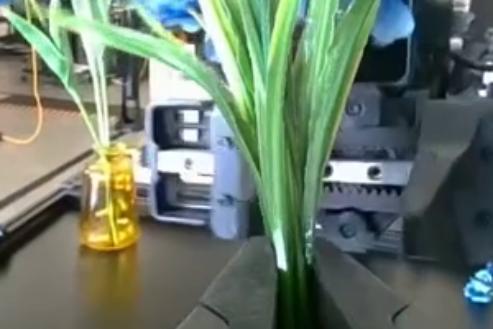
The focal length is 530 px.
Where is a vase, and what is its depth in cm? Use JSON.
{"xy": [110, 191], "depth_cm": 56.9}
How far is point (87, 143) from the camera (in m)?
3.931
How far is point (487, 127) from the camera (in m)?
0.185
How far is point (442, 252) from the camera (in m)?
0.167
